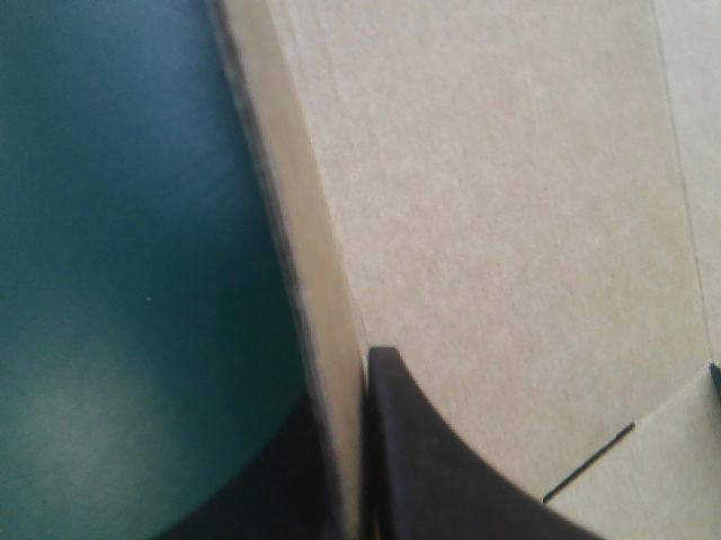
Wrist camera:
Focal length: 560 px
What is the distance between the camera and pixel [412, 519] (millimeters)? 61mm
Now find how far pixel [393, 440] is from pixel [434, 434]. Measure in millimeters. 6mm
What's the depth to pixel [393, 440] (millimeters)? 81mm
